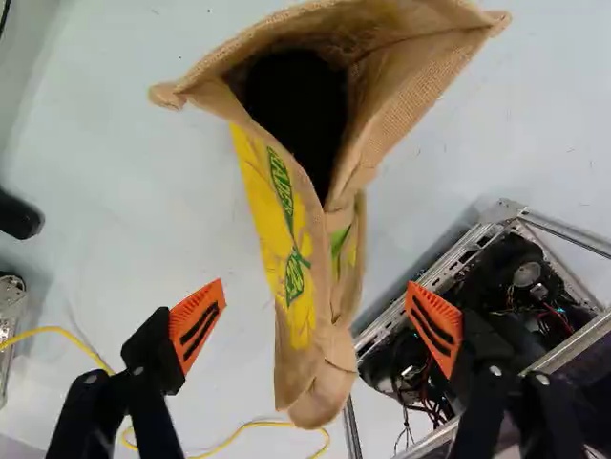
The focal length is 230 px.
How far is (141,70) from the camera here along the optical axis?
0.368 m

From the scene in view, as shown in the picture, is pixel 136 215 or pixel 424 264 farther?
pixel 424 264

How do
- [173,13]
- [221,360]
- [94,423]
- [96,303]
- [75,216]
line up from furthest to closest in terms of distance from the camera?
1. [221,360]
2. [96,303]
3. [75,216]
4. [173,13]
5. [94,423]

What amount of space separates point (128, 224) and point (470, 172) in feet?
2.396

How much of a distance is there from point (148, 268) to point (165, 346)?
0.515 m

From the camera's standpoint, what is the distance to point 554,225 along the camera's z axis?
353mm

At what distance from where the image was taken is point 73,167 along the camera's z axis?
1.383 feet

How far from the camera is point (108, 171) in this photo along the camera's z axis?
0.429 m

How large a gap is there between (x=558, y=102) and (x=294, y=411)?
0.723 m

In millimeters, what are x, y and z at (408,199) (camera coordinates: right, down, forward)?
(204, -87, 498)

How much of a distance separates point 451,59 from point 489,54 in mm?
413

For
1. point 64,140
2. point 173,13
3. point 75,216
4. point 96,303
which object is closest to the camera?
point 173,13

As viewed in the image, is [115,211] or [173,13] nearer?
[173,13]

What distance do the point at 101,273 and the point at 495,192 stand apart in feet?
2.995

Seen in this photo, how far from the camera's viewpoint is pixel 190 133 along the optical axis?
1.356 feet

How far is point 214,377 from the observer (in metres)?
0.705

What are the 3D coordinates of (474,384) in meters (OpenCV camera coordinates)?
(0.072, 0.065, 0.101)

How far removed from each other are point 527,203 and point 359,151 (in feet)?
1.865

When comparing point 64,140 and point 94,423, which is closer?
point 94,423

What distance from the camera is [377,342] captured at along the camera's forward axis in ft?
1.825

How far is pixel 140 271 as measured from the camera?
0.526m

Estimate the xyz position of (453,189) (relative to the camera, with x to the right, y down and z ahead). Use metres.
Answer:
(0.303, -0.108, 0.495)

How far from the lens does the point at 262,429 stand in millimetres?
838
